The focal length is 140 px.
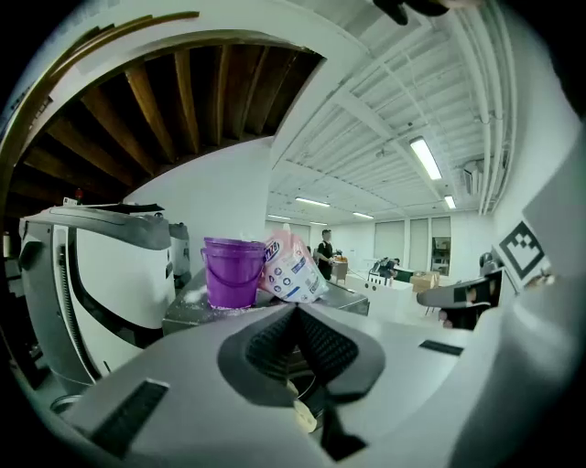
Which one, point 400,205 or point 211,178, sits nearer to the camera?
point 211,178

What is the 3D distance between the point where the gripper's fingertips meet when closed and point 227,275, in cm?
24.2

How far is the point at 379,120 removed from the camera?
3.761 feet

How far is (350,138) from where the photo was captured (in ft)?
5.462

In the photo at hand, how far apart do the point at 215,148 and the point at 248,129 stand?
0.477 m

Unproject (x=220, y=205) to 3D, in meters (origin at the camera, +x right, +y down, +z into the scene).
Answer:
(-0.824, -0.362, 1.467)

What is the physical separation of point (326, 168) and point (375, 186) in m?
1.376

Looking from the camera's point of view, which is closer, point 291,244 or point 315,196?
point 291,244

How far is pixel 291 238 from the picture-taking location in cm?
42.9

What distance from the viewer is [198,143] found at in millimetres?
1155

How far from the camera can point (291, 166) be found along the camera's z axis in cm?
260.5

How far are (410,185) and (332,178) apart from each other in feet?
5.950

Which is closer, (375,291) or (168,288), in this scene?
(168,288)

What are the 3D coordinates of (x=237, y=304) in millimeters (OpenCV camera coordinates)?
(-132, 168, 305)

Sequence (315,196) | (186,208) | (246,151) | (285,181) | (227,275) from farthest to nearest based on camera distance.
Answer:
(315,196)
(285,181)
(246,151)
(186,208)
(227,275)

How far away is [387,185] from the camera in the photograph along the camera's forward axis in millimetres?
2710

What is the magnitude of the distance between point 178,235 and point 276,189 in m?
3.295

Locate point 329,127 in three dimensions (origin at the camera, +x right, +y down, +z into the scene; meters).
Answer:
(0.504, -1.475, 1.542)

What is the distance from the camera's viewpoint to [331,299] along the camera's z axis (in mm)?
410

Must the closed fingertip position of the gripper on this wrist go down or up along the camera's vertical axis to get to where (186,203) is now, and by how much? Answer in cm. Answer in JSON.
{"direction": "up", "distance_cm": 41.7}

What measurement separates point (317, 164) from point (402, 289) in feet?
9.367

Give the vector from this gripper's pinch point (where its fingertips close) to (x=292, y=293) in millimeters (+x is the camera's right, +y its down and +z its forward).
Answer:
(-6, 107, 258)

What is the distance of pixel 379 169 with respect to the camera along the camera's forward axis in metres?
2.239

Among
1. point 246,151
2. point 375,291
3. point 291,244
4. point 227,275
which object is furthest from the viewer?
point 375,291

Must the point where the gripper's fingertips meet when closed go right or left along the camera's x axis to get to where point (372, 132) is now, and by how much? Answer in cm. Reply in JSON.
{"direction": "right", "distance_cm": 107.9}

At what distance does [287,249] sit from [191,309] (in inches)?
11.59

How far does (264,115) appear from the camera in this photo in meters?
1.210
